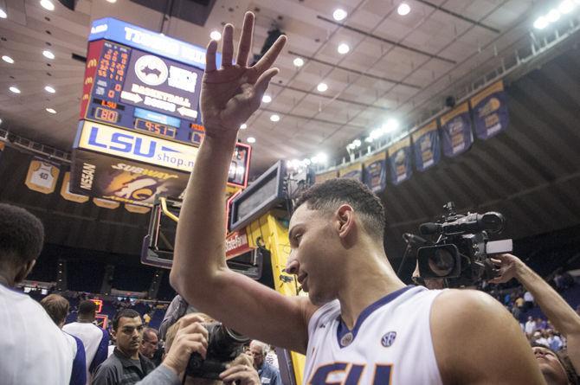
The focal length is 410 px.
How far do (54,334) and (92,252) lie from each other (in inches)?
841

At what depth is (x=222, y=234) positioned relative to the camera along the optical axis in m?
1.50

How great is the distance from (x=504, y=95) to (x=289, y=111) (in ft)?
20.3

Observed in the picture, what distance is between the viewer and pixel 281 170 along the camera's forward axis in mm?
3252

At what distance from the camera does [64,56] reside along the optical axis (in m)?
10.9

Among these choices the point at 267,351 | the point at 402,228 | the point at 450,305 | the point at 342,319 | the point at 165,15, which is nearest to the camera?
the point at 450,305

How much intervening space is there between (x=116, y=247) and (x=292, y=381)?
20650 millimetres

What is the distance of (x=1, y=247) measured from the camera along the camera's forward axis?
5.67 feet

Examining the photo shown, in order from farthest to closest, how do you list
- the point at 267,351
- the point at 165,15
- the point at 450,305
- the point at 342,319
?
the point at 165,15 > the point at 267,351 > the point at 342,319 > the point at 450,305

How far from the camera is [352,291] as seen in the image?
1353 mm

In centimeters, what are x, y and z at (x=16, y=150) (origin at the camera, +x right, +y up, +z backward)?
(-1138, 173, -1692)

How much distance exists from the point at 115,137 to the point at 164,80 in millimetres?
1628

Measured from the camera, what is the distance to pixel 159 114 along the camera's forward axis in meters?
6.59

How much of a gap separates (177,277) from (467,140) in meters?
10.3

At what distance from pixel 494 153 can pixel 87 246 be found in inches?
757

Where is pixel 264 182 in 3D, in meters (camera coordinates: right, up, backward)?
(-0.22, 0.09, -3.56)

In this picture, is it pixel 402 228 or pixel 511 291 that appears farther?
pixel 402 228

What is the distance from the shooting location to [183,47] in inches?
289

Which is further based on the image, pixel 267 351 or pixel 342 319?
pixel 267 351

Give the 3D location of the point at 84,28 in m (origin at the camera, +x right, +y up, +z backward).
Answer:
(-5.04, 4.01, -9.96)

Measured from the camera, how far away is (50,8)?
9.31 metres

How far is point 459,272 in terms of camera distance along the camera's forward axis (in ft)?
5.61
